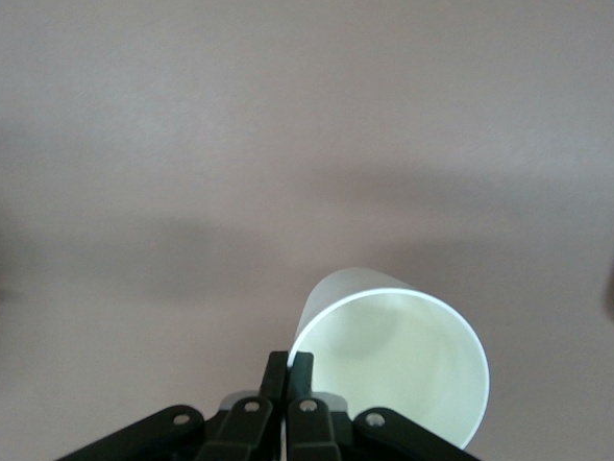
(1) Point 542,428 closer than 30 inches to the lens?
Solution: yes
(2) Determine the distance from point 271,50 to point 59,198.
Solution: approx 8.3 inches
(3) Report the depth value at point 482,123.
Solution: About 13.2 inches from the camera.
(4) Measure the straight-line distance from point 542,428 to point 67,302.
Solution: About 18.6 inches.
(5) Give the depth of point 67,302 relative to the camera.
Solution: About 14.0 inches from the camera.
